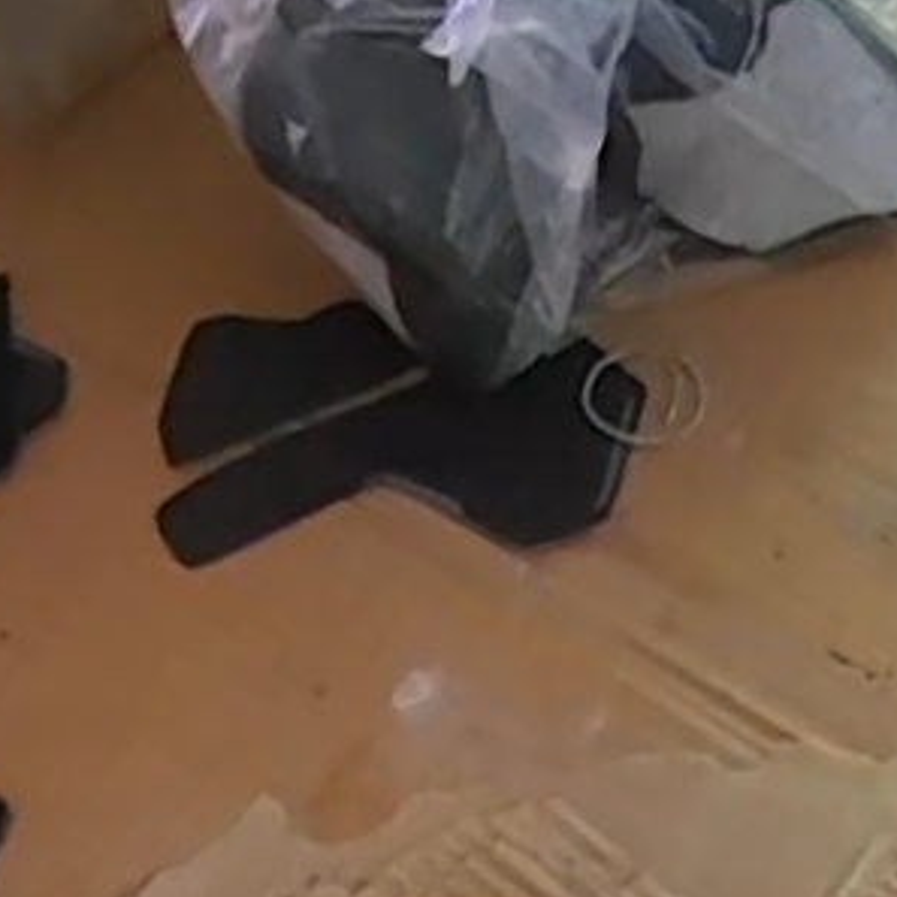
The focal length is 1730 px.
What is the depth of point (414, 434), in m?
0.688
